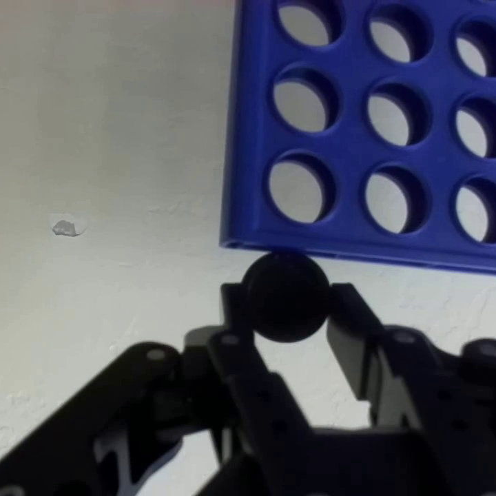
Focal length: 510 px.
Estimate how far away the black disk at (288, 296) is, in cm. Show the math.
Actual span ≈ 3.0 cm
Endpoints: (279, 251), (297, 341)
Apparent span = sqrt((297 - 279)^2 + (341 - 251)^2) = 92 px
Distance = focal length * actual span / apparent span = 510 * 3.0 / 92 = 16.6 cm
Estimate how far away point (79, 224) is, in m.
0.27
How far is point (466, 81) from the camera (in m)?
0.18
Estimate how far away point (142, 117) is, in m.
0.28
